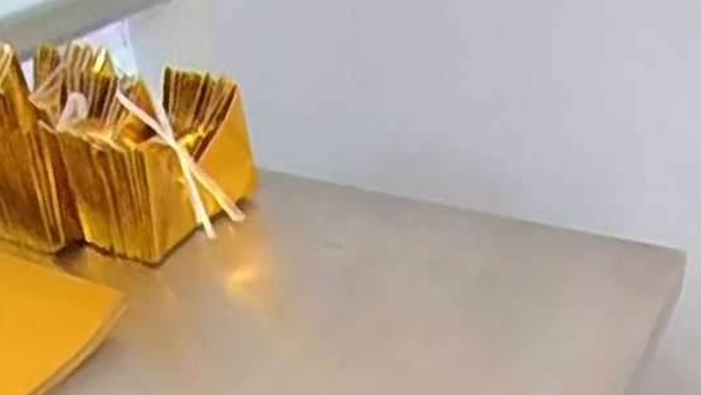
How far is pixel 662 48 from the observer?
65.7 centimetres

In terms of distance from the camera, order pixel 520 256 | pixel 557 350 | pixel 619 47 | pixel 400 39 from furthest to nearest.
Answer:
pixel 400 39
pixel 619 47
pixel 520 256
pixel 557 350

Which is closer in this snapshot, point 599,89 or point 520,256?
point 520,256

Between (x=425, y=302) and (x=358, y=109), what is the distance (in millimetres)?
485

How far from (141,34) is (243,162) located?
439 mm

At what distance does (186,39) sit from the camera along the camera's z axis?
39.62 inches

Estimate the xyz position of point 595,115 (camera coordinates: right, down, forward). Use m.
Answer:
(0.199, -0.067, 0.788)

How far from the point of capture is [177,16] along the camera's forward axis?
0.989 metres

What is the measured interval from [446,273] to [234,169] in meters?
0.165

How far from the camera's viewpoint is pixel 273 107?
103.7 cm

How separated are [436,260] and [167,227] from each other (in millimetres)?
155

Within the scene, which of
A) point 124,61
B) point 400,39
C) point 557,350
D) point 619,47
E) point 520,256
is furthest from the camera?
point 124,61

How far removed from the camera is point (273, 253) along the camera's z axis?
0.597 metres

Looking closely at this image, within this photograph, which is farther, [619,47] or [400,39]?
[400,39]

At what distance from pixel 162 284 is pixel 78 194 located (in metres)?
0.070

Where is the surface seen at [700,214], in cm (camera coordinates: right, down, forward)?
(30.6, 1.5, 83.6)

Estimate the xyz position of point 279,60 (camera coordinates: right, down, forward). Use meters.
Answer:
(-0.067, -0.132, 0.973)

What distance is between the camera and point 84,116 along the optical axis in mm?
615

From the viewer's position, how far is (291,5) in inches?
35.88

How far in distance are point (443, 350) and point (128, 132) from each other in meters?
0.257

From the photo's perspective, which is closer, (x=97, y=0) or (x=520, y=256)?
(x=520, y=256)

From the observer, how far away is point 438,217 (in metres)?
0.582

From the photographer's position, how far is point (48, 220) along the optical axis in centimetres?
58.2
